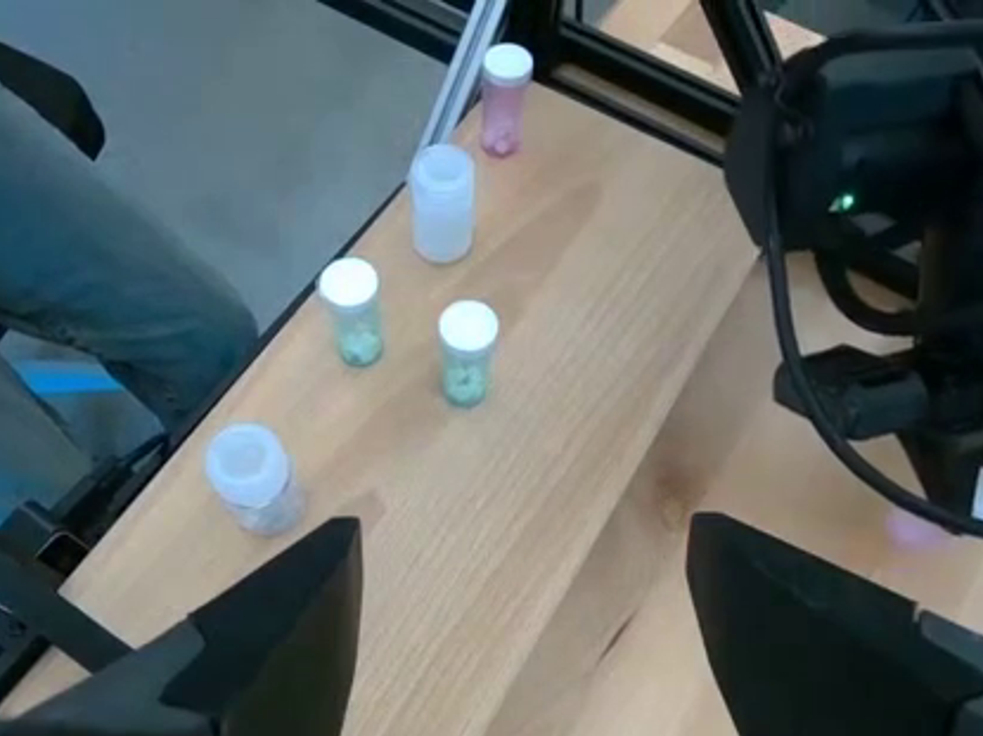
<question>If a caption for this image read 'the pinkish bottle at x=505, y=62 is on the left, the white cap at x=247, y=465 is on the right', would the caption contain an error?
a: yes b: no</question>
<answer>a</answer>
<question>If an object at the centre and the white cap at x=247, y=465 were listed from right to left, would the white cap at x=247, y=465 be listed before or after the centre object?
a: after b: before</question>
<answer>a</answer>
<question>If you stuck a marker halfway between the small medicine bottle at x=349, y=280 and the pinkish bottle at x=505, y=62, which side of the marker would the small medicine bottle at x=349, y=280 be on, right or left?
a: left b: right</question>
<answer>a</answer>
